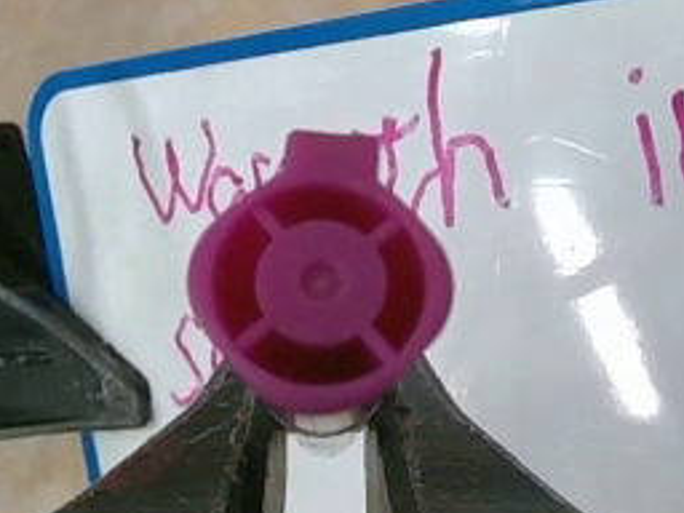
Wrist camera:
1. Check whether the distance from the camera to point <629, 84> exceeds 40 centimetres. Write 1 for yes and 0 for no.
0
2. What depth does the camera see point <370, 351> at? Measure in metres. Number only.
0.076
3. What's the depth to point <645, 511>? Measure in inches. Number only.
8.8
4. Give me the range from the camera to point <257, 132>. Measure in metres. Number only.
0.271
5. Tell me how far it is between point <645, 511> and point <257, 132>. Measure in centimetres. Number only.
13.1
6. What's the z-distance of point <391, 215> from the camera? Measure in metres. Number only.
0.078
